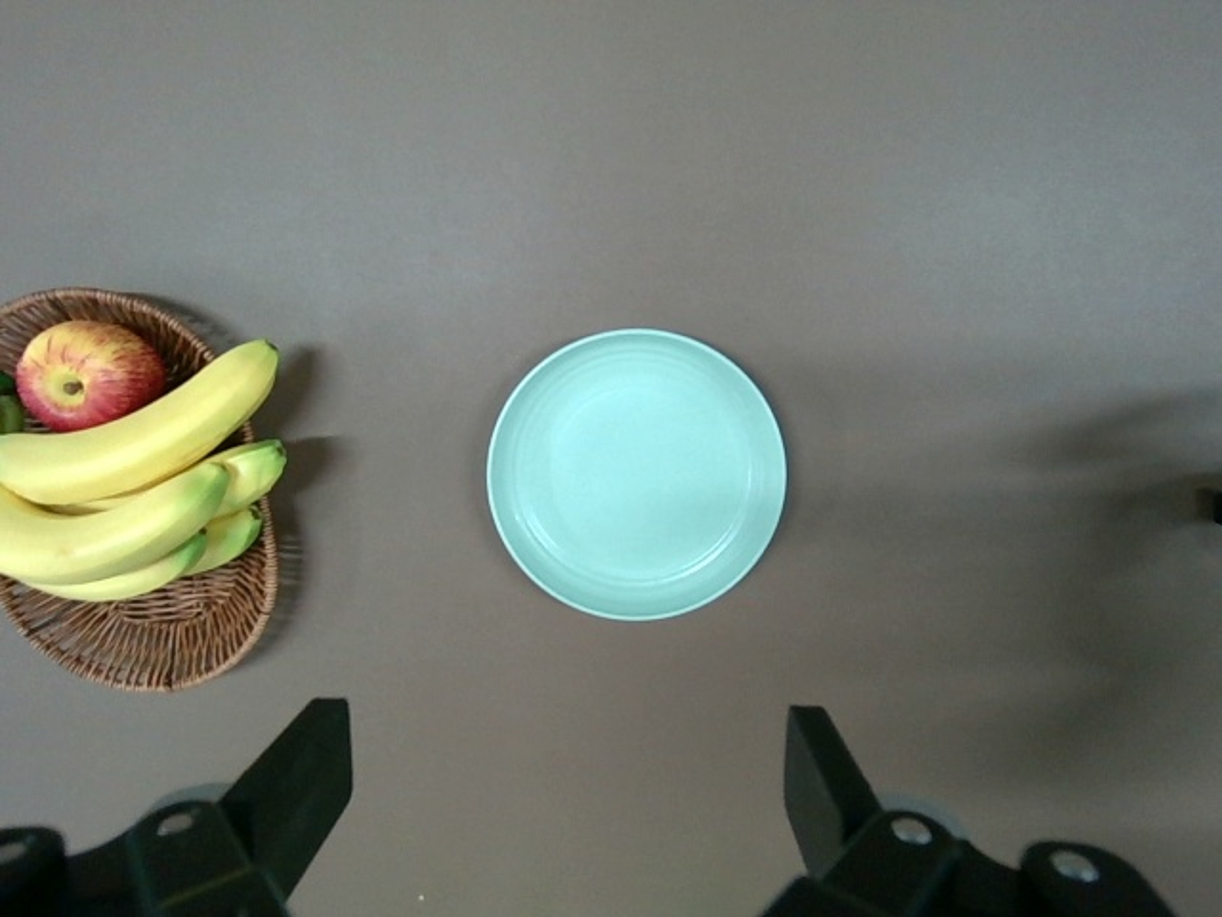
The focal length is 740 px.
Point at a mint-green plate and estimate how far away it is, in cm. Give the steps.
Pixel: (634, 476)
Opposite edges: (487, 475), (787, 475)
Size in the image = 787 - 487 = 300 px
Actual size: about 20.1 cm
Distance = focal length * actual size / size in the image = 740 * 20.1 / 300 = 49.6 cm
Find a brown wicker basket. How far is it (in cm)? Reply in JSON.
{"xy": [136, 639], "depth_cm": 53.6}
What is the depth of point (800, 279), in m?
0.489
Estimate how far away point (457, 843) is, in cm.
58.6
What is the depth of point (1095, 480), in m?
0.513
